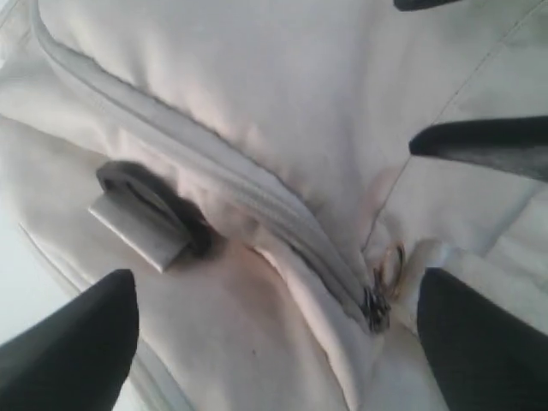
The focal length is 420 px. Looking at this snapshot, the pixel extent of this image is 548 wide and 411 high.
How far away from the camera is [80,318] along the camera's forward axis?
90 millimetres

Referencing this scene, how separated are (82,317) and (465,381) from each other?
3.33 inches

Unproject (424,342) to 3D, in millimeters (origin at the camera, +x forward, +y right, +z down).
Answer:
(115, 41, 42)

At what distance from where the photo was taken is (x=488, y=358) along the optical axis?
85mm

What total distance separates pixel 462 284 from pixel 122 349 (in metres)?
0.09

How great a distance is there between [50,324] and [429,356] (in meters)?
0.09

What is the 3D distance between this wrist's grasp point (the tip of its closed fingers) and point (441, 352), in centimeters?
4.3

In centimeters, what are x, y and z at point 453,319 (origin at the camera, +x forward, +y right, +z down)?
(9.9, 4.2, 3.1)

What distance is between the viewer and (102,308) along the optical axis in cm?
9.7

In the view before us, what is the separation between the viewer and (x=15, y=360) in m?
0.07

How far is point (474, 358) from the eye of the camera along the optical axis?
3.55 inches

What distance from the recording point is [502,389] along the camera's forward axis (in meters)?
0.08

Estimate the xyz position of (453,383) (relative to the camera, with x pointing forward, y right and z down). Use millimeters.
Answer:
(100, 42, 46)

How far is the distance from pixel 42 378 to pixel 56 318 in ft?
0.05

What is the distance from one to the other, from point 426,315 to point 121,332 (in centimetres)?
7.9

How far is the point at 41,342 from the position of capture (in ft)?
0.26

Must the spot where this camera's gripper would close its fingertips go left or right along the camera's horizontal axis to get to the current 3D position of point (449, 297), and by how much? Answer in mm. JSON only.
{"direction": "right", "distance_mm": 40}

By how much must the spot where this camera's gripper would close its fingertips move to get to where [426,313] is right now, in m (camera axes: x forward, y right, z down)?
(-0.007, 0.039, 0.002)

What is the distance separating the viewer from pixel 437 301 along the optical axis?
4.17 inches

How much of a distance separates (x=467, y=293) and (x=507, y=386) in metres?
0.03

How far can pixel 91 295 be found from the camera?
9.9 cm
